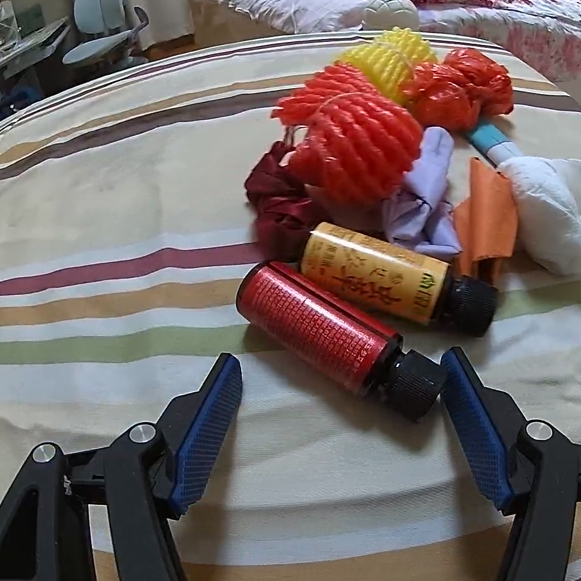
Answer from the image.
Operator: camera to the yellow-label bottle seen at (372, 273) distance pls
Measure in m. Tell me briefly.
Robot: 0.120 m.
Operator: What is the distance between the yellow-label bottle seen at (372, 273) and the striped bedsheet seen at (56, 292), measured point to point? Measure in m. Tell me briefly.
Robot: roughly 0.151 m
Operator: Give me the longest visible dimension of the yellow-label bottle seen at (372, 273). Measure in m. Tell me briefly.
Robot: Maybe 0.067 m.
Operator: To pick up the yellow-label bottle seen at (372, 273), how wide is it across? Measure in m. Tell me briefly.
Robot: 0.022 m or so.
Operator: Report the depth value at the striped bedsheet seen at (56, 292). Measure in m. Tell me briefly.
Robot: Estimated at 0.141 m.
